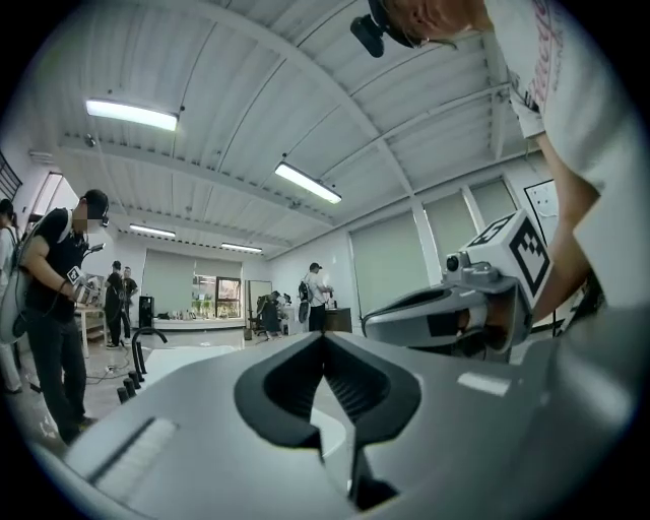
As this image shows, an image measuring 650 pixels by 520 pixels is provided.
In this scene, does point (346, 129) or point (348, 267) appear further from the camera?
point (348, 267)

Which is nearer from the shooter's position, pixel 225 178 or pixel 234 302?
pixel 225 178

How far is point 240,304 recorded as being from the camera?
15.730ft

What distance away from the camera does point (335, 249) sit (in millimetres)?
3783

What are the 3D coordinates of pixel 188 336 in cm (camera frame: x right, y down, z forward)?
(-385.3, 214.4, 328.9)

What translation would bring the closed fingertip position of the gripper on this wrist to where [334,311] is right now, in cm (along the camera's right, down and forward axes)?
(21.8, 98.5, 300.5)

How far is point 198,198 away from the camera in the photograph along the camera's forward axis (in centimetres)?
234.3

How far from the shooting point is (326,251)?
396.8cm

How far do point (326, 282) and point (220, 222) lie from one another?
118.71 inches

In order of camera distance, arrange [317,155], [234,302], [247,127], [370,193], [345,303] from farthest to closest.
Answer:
[234,302] > [345,303] > [370,193] > [317,155] > [247,127]

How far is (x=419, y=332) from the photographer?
0.10 meters

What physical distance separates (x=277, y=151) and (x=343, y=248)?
96.82 inches

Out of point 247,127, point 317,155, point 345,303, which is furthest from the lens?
point 345,303

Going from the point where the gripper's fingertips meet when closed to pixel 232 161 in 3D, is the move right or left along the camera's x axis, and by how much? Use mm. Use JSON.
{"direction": "left", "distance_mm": 1298}

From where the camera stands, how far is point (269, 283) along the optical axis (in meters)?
5.03

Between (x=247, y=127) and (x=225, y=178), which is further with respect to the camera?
(x=225, y=178)

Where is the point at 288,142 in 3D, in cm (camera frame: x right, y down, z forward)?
(-43.8, -150.1, 163.5)

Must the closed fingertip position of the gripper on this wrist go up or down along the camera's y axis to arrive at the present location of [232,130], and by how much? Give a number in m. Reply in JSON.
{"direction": "up", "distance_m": 1.591}

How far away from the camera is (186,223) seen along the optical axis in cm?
285.6

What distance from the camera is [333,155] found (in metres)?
1.89

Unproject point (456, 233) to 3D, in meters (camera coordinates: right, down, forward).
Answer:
(2.280, -0.491, 2.148)

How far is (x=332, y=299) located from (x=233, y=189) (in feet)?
10.02

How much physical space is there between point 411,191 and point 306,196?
1.94 meters

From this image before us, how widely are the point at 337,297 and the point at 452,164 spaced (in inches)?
139.25

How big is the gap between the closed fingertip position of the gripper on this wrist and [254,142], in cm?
229.1

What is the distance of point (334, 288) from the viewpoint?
145.03 inches

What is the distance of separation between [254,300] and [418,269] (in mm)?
4648
